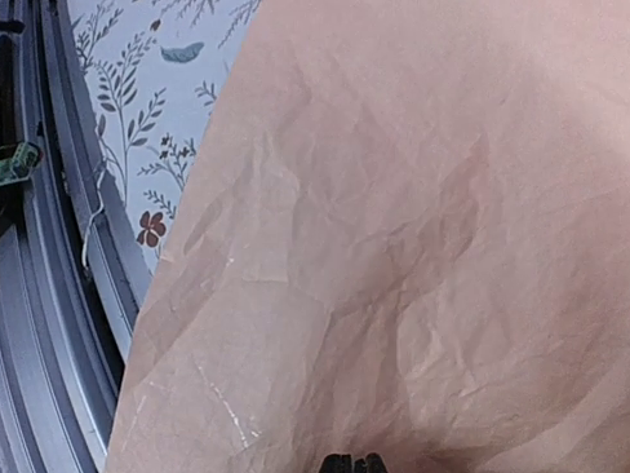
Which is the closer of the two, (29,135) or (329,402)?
(329,402)

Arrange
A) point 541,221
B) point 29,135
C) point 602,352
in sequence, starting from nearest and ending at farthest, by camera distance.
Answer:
point 602,352, point 541,221, point 29,135

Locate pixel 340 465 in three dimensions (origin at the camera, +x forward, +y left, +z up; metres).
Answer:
(0.083, -0.005, -0.048)

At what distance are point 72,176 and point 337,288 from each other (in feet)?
0.49

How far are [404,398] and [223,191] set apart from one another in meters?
0.09

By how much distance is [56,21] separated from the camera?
0.912 ft

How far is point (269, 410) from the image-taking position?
0.12 metres

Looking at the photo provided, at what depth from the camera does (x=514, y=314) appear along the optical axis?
0.11 m

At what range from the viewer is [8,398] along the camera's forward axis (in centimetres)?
15.6

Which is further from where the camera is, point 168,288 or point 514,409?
point 168,288

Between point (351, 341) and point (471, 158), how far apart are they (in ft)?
0.23

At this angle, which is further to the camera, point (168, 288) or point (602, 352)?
point (168, 288)

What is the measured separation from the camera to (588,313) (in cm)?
10.6

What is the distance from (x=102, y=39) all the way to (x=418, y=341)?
23.8cm

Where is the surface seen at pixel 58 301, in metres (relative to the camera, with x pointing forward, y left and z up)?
(0.165, 0.110, -0.027)

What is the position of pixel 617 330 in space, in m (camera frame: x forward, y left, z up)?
(0.101, -0.084, -0.026)

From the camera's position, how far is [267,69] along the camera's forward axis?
0.566ft

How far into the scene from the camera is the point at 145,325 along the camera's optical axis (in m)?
0.15

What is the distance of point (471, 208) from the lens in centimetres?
12.8

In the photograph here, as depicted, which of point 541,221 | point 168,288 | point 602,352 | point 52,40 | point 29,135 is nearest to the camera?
point 602,352

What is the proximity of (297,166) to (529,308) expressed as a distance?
8.9 centimetres

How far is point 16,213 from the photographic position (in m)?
0.19

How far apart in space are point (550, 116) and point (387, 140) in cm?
5.7
